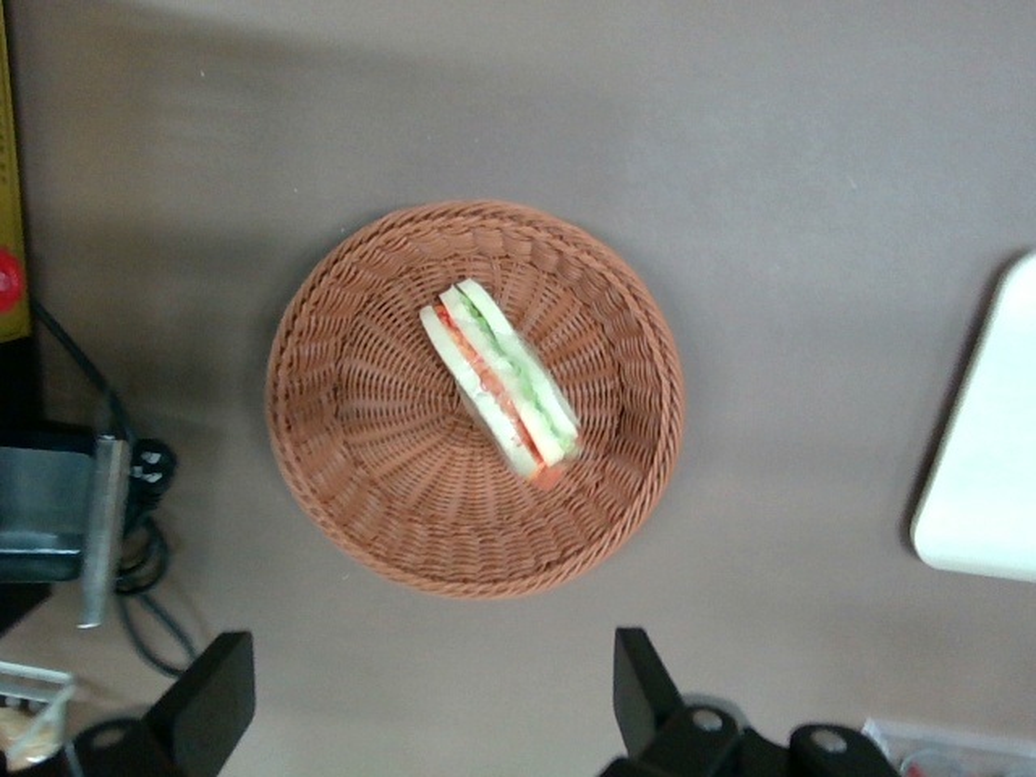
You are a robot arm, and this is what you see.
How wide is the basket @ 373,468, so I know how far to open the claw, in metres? My estimate is 0.291 m.
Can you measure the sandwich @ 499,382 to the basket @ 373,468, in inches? Roughly 6.3 in in a straight line.
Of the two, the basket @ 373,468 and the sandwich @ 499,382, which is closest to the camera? The sandwich is nearer the lens.
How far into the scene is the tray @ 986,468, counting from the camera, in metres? Approximately 0.509 m.
